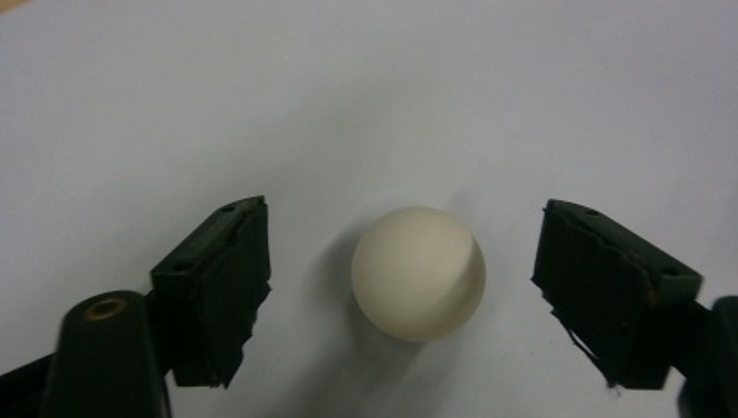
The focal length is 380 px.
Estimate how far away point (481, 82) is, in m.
0.176
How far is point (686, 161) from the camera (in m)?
0.173
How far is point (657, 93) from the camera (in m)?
0.188
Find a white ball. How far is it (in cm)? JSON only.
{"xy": [418, 272], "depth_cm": 9.9}
